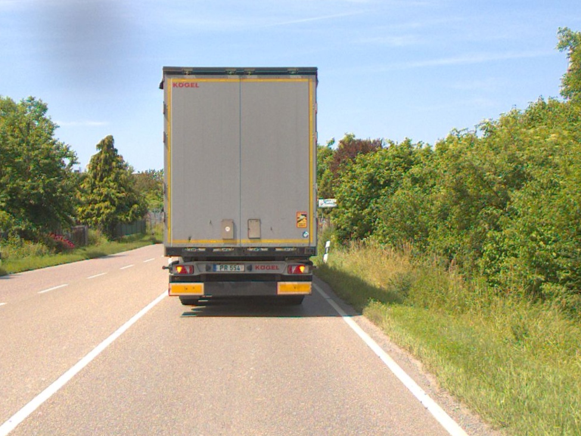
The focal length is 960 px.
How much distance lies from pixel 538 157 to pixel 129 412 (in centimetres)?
1547

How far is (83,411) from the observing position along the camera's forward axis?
309 inches

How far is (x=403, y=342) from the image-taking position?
12079 mm

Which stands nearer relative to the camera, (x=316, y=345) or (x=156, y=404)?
(x=156, y=404)

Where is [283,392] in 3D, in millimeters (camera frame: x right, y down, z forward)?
(-69, 1529, 8832)

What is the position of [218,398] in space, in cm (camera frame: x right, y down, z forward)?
(-63, 152, 850)

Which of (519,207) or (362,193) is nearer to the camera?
(519,207)

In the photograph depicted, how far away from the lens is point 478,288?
1890 cm

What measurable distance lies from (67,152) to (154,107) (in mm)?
34450

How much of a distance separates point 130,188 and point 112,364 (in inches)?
2451

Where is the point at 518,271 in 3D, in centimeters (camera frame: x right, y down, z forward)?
(426, 96, 1812)

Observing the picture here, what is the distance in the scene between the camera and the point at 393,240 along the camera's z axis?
27686 mm

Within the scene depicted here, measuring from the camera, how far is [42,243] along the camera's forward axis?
155ft

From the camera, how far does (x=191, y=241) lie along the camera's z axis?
609 inches

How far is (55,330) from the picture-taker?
14113 mm

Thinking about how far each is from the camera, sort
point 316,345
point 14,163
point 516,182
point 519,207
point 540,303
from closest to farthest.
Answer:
point 316,345, point 540,303, point 519,207, point 516,182, point 14,163

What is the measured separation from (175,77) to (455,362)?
25.4ft

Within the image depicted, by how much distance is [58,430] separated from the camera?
7089mm

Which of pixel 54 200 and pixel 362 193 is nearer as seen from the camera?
pixel 362 193

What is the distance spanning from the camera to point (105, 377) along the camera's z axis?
9627 mm

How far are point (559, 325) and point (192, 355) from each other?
625cm

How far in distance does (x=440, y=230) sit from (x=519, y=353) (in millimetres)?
15508

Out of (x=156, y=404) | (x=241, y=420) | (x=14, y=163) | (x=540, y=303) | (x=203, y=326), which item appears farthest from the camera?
(x=14, y=163)
